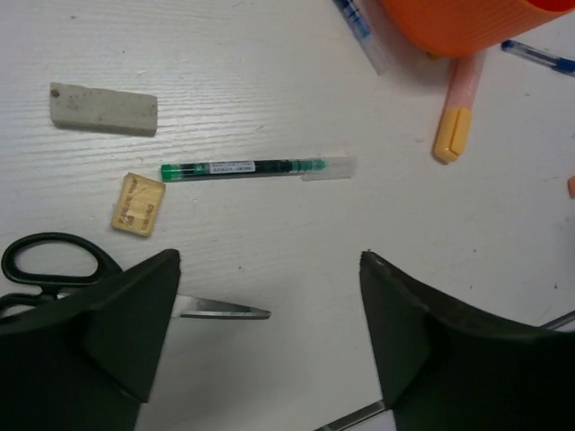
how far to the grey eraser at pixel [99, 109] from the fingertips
132 mm
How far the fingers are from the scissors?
124 mm
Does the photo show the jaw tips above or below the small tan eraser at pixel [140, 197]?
below
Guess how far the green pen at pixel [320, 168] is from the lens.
256 mm
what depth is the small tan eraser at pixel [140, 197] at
202 mm
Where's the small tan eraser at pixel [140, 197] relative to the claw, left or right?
left
